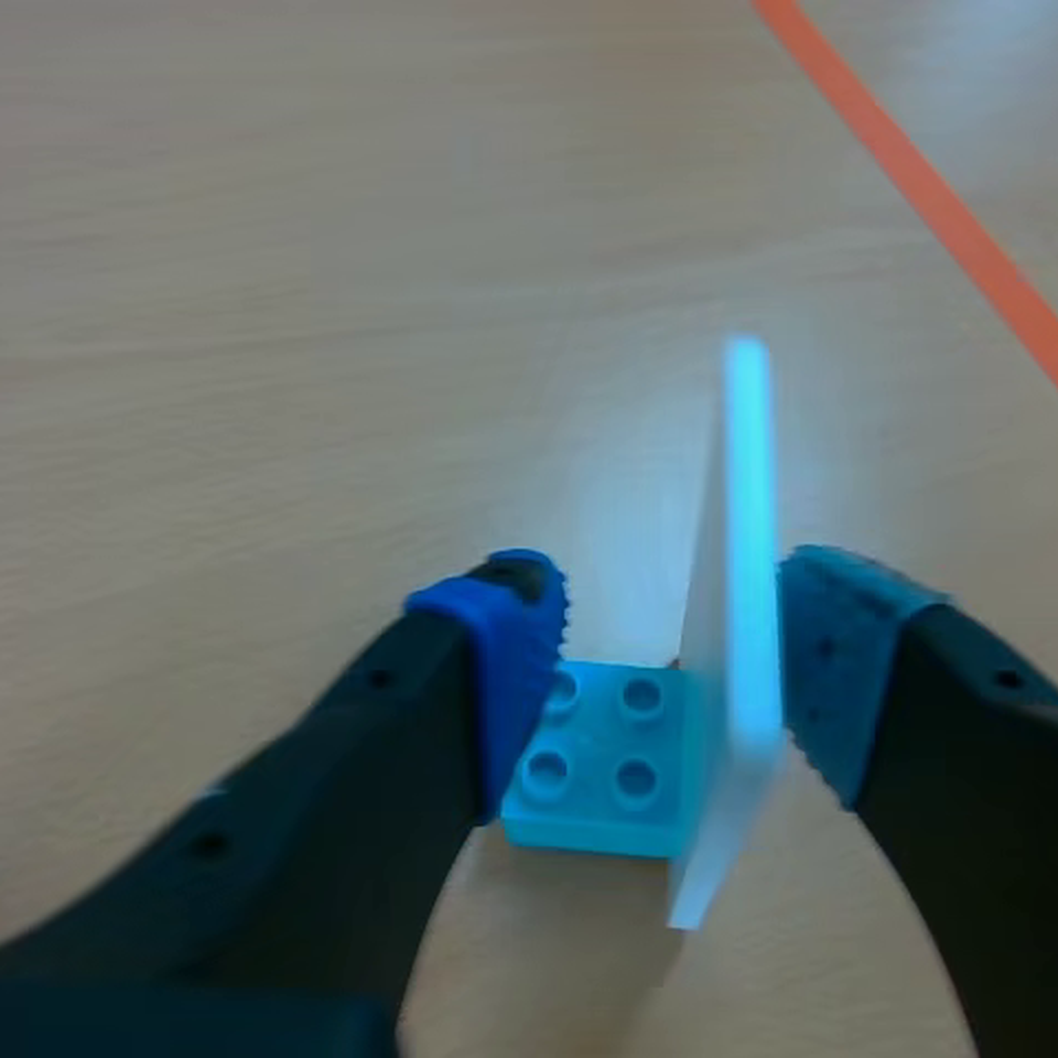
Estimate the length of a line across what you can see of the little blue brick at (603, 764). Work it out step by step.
Real span ≈ 3.8 cm
Opposite edges: (595, 854), (614, 663)
Span in pixels = √((614 - 595)² + (854 - 663)²) = 192 px
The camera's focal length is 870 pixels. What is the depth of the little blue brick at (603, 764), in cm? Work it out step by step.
Depth = focal length × real span / span in pixels = 870 × 3.8 / 192 = 17.2 cm
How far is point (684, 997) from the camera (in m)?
0.157
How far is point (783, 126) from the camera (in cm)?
29.5
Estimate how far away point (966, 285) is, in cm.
26.8
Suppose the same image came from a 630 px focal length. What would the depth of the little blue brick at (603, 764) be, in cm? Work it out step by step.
Depth = focal length × real span / span in pixels = 630 × 3.8 / 192 = 12.5 cm
